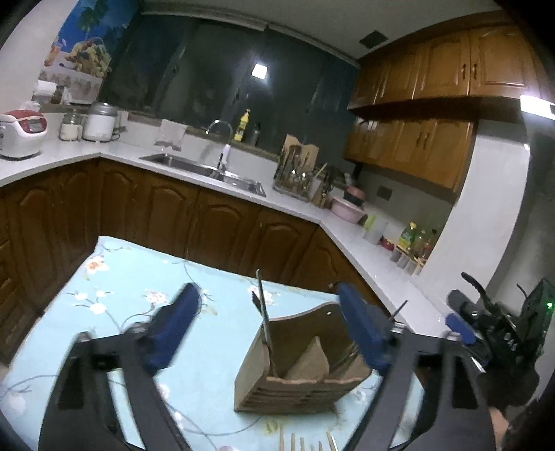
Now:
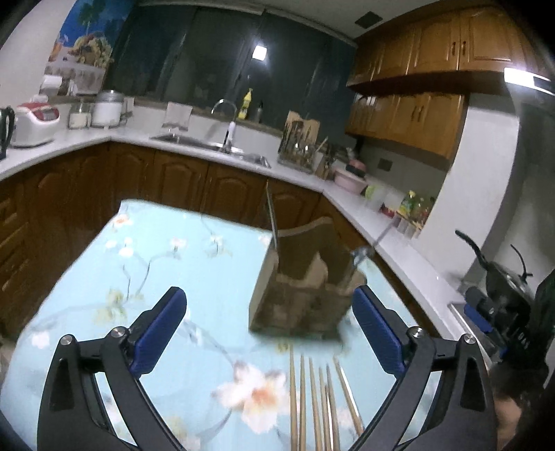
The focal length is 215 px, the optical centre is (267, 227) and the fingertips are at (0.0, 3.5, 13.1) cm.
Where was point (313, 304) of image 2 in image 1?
[309, 394]
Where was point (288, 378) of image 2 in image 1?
out of view
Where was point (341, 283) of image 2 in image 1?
[341, 369]
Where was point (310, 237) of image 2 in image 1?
[309, 322]
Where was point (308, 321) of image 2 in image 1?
[302, 404]
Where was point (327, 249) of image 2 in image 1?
[326, 332]
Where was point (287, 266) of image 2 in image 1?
[280, 351]
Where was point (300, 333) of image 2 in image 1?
[292, 411]
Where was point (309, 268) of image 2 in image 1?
[306, 352]
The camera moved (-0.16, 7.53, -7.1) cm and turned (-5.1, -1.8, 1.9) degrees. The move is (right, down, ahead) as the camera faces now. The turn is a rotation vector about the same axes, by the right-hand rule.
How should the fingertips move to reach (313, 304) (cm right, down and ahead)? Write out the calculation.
Same point in image 1: (309, 394)
Lens distortion: too large to triangulate
Estimated depth ≈ 28.8 cm
Right of the camera ≈ 6.7 cm
Down from the camera ≈ 10.9 cm
From the fingertips = (right, down, depth) − fingertips = (6.7, 10.9, 28.8) − (0.0, 3.5, 13.1) = (6.7, 7.4, 15.7) cm
Would closing now pinch that exact spot? no
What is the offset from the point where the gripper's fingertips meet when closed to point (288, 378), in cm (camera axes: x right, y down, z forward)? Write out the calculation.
Same point in image 1: out of view, so can't triangulate
Estimated depth ≈ 24.7 cm
Right of the camera ≈ 3.1 cm
Down from the camera ≈ 21.3 cm
From the fingertips = (right, down, depth) − fingertips = (3.1, 21.3, 24.7) − (0.0, 3.5, 13.1) = (3.1, 17.8, 11.6) cm
Would closing now pinch that exact spot? no
